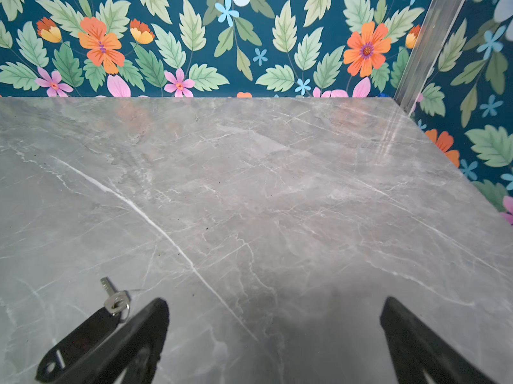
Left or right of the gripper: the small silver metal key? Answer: Left.
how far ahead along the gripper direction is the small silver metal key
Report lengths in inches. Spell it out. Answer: Two inches.
